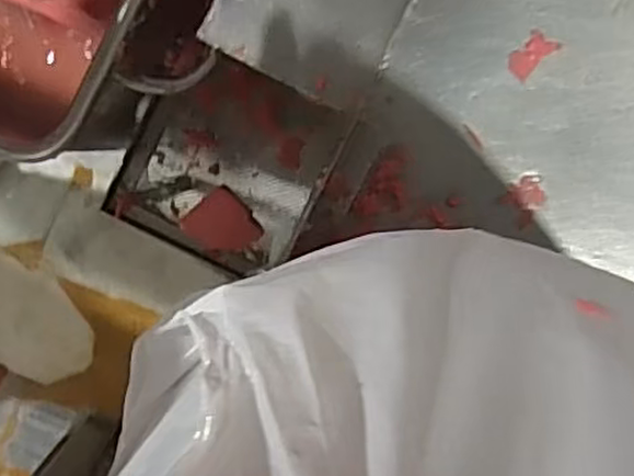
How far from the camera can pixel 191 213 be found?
90.4 centimetres

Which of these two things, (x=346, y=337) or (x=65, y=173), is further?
(x=65, y=173)

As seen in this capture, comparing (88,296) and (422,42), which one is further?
(88,296)

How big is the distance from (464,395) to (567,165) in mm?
432

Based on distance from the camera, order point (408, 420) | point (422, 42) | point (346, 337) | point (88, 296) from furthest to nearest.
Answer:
point (88, 296) → point (422, 42) → point (346, 337) → point (408, 420)

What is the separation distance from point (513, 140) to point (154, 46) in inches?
16.76

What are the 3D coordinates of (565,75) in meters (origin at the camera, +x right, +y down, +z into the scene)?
(0.210, -0.138, 0.639)

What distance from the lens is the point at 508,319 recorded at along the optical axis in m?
0.320

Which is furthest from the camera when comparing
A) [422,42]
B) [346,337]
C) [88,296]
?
[88,296]

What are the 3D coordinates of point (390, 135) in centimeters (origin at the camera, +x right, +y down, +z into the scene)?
(6.3, -8.8, 64.9)

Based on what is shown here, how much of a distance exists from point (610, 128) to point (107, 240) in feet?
3.188

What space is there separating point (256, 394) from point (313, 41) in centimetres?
44.0

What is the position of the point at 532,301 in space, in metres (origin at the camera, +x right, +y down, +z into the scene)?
(0.097, 0.028, 0.341)

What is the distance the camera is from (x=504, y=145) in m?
0.646

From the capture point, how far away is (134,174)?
90.4 centimetres

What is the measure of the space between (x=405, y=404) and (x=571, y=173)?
17.90 inches

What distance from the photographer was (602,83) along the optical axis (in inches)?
25.27

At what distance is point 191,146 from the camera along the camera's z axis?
912mm

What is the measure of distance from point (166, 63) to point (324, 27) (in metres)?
0.285

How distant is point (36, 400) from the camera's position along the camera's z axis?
1.415m

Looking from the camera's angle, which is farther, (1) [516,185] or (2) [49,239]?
(2) [49,239]

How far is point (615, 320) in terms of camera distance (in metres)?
0.332

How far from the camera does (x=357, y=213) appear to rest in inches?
25.88
